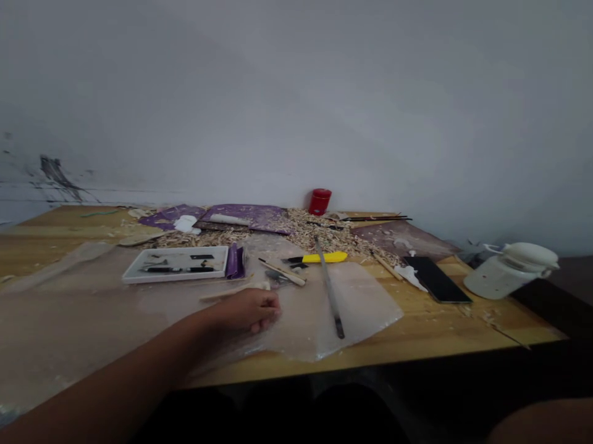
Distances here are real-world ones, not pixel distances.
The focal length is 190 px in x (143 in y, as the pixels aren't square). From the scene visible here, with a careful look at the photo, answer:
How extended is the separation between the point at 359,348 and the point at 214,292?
275mm

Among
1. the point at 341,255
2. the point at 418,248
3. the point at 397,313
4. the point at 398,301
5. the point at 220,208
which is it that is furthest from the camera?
the point at 220,208

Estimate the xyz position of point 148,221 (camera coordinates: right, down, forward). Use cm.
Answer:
(-44.7, -0.2, 58.8)

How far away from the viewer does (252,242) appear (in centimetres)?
52.3

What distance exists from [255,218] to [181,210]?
10.28 inches

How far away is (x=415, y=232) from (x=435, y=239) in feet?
0.216

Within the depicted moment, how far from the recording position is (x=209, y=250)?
478 millimetres

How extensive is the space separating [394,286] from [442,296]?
223 millimetres

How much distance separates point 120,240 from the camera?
0.489 meters

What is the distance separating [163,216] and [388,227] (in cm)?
76.5

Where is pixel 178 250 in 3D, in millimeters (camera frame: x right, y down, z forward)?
(-281, 91, 465)

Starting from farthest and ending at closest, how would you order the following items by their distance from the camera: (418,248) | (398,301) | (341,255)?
1. (418,248)
2. (341,255)
3. (398,301)

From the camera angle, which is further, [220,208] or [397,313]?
[220,208]

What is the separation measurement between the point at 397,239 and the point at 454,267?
16.9 cm

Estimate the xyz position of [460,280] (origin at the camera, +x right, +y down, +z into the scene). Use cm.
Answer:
(39.9, 19.0, 47.0)

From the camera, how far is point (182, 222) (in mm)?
558

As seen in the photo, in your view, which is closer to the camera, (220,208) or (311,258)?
(311,258)

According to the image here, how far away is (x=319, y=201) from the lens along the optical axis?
701mm

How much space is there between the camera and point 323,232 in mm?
612

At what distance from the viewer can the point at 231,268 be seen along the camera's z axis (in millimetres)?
409

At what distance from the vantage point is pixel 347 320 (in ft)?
1.124

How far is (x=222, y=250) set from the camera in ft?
1.566
